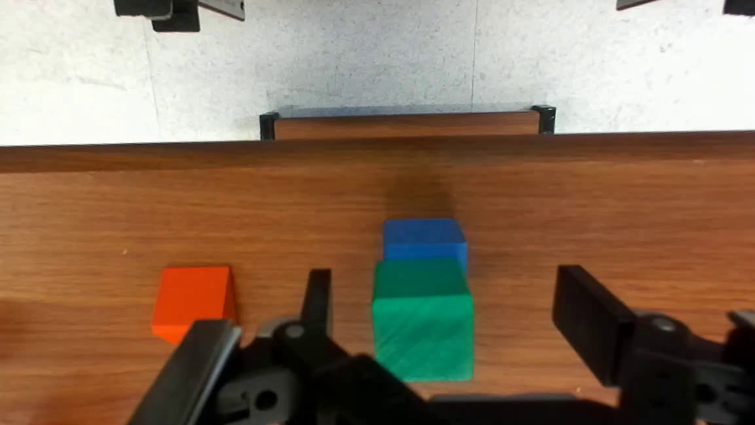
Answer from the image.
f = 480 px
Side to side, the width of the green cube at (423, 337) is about 1.2 inches.
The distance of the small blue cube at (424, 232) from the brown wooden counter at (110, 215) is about 5.3 inches.
